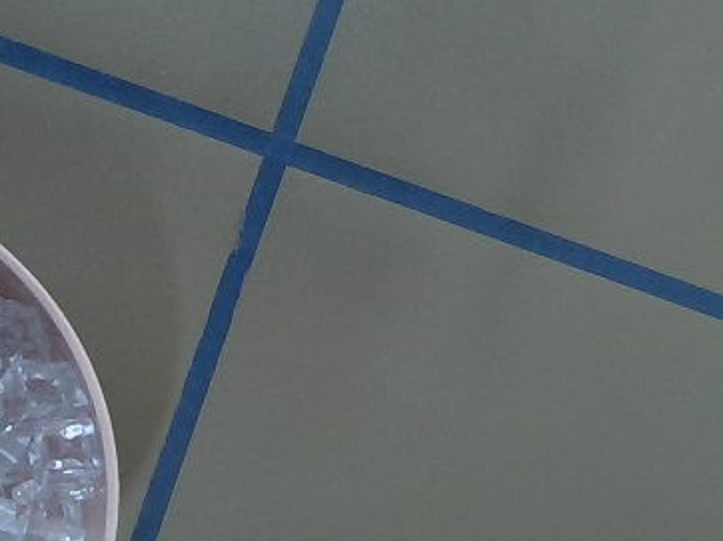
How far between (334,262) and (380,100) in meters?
0.069

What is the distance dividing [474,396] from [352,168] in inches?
4.25

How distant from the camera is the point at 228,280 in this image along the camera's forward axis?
376 mm

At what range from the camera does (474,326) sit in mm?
392

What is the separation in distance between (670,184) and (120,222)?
23.0 centimetres

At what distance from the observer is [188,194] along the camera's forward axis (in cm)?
37.5

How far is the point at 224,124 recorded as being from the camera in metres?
0.378

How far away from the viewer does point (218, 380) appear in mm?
375

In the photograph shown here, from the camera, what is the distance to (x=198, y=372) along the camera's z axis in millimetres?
373

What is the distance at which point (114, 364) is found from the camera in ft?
1.208

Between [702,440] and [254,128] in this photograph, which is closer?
[254,128]

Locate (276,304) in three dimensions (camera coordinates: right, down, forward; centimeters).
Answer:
(-3.5, 1.4, 37.9)

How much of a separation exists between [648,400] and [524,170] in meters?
0.111

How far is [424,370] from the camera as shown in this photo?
0.388 metres

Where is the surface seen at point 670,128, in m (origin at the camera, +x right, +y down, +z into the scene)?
(0.129, -0.059, 0.406)

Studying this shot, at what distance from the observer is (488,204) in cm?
39.4

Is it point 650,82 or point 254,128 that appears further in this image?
point 650,82

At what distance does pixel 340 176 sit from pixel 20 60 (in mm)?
136

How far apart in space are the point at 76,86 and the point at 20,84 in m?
0.022

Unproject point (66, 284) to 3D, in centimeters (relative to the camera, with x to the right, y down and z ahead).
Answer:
(-11.9, 0.5, 36.6)

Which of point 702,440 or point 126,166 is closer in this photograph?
point 126,166
